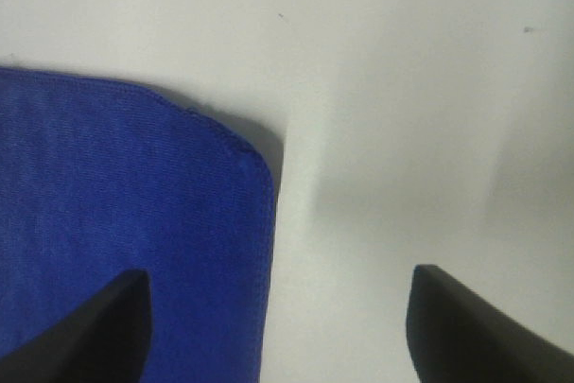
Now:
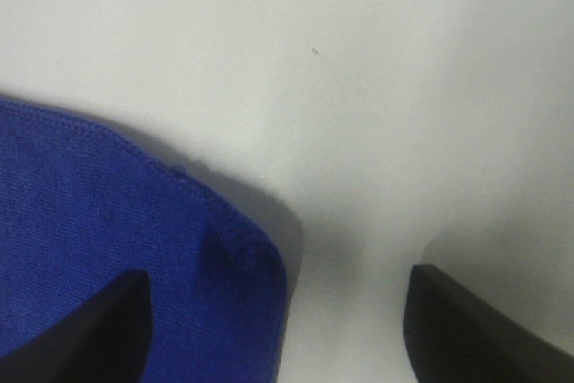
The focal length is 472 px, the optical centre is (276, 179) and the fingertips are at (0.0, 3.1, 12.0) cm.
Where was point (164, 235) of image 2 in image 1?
[187, 161]
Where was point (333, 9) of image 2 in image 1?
out of view
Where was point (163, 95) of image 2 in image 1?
[180, 59]
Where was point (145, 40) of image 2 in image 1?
[164, 21]
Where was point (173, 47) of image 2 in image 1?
[184, 24]
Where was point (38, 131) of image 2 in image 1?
[94, 96]
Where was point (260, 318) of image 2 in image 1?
[257, 211]
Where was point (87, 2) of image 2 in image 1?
out of view
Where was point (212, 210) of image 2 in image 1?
[220, 137]
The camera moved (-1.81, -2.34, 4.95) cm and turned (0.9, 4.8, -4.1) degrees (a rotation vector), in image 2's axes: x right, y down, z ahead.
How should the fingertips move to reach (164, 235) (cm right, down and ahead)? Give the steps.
In image 1: (187, 161)
Lens distortion: small
Corrected for the turn = (187, 161) rotated by (-0.9, -4.8, 4.1) degrees = (147, 160)
Shift in y = 160 − 235 = -75 px
Pixels from centre = 160 − 179 = -19 px
Depth = (focal length × move down − pixels from centre × move ahead) ÷ shift = (472 × (-2.34) − (-19) × 4.95) ÷ (-75) = (-1104.48 − (-94.05)) ÷ (-75) = -1010.43 ÷ (-75) = 13.5 cm
Right of the camera = (x − centre x) × depth ÷ focal length = (164 − 276) × 13.5 ÷ 472 = -3.2 cm
Down from the camera = (y − centre y) × depth ÷ focal length = (235 − 179) × 13.5 ÷ 472 = 1.6 cm
From the fingertips = (right, down, depth) − fingertips = (-3.2, 1.6, 13.5) − (0.0, 3.1, 12.0) = (-3.2, -1.5, 1.5) cm
If I closed now, would that point be between the fingertips? no
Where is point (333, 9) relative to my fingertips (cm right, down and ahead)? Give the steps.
In image 1: out of view, so can't triangulate
Depth by eye ≈ 11.6 cm
Right of the camera = (x − centre x) × depth ÷ focal length = (333 − 276) × 11.6 ÷ 472 = 1.4 cm
Down from the camera = (y − centre y) × depth ÷ focal length = (9 − 179) × 11.6 ÷ 472 = -4.2 cm
From the fingertips = (right, down, depth) − fingertips = (1.4, -4.2, 11.6) − (0.0, 3.1, 12.0) = (1.4, -7.3, -0.4) cm
If I closed now, would that point be between the fingertips? no
